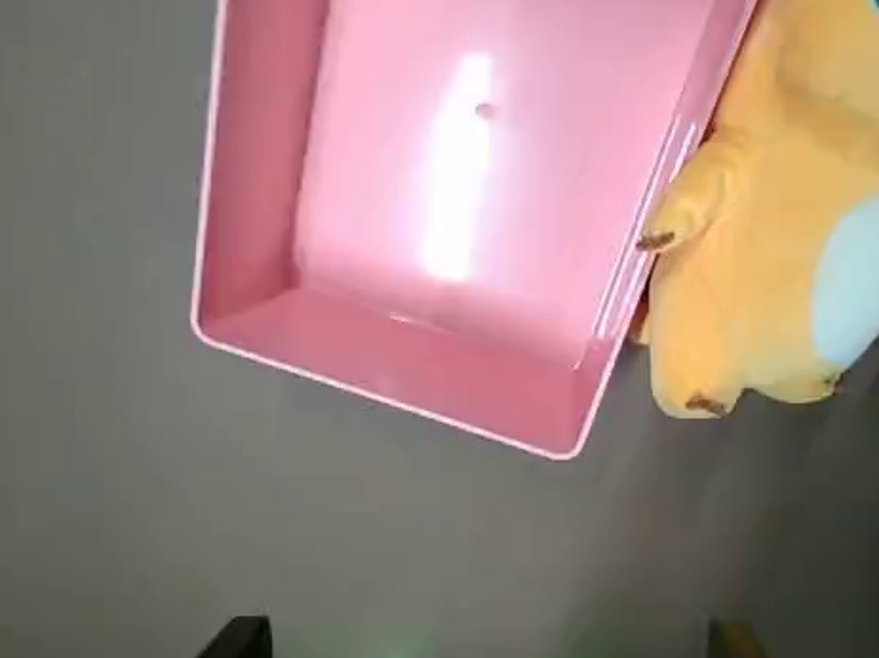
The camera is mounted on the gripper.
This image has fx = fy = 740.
Would you disagree or agree with calling it a mistake to say the white belly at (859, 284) is left of the gripper from the camera's view? Agree.
To bring the white belly within the gripper's grasp, should the gripper travel toward the camera image's right side? Yes.
In a sideways sweep starting at the far right edge of the camera view, does the gripper line up with the yellow doll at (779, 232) after or before its current spot? Before.
